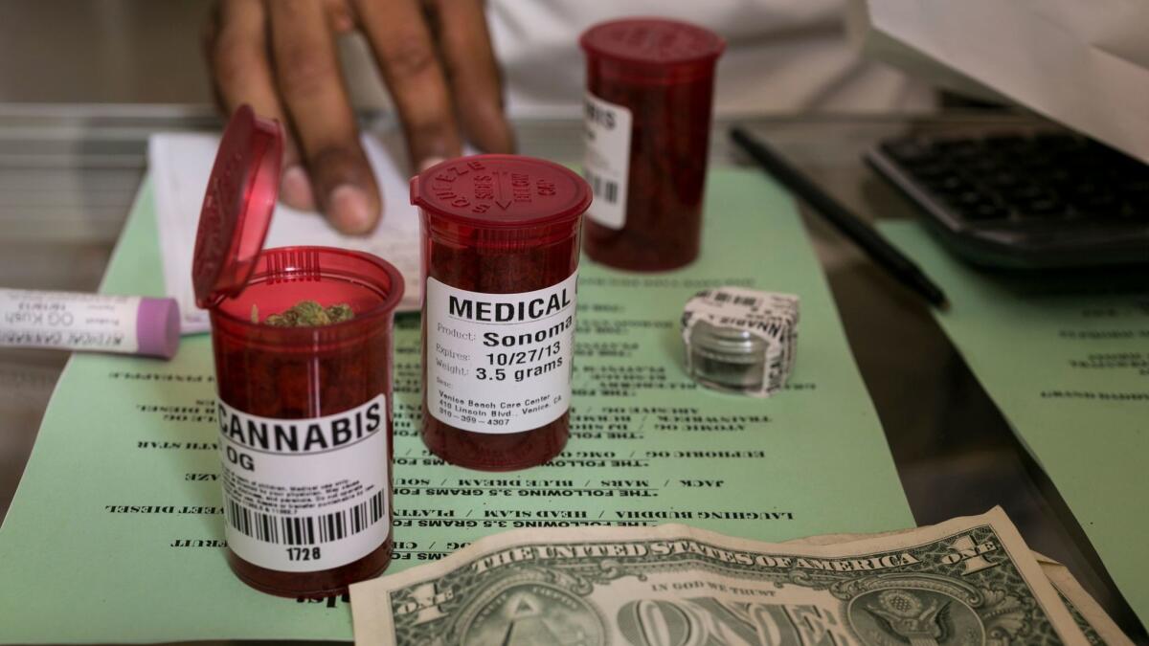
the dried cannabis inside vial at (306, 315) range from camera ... 31 cm
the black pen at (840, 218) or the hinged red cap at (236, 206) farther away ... the black pen
